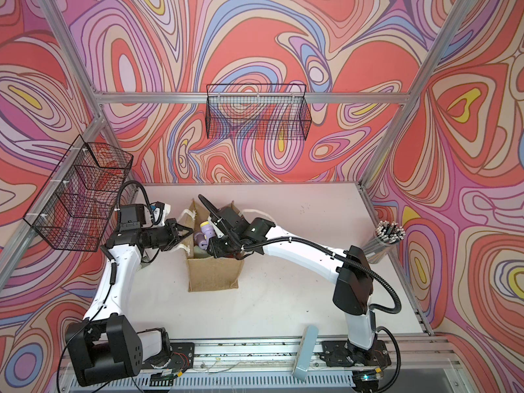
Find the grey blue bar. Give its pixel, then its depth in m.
(311, 331), 0.773 m
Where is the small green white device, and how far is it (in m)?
(143, 264), 0.928 m
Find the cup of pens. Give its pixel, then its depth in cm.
(386, 235), 82.3 cm
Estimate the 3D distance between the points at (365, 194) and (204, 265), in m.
0.95
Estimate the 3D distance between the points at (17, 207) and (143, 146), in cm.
57.6
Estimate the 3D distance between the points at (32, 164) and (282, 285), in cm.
86.7
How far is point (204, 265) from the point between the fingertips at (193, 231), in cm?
12.1
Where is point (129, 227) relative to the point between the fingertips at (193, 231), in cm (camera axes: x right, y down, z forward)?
-13.7, -2.8, -15.7
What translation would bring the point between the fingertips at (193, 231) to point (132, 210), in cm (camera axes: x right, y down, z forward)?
-13.2, -7.2, -15.3
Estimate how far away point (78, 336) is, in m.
0.39
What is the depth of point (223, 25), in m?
0.76
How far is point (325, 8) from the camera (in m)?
0.74
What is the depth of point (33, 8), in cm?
66.0
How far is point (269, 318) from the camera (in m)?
0.82
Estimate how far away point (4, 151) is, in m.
0.57
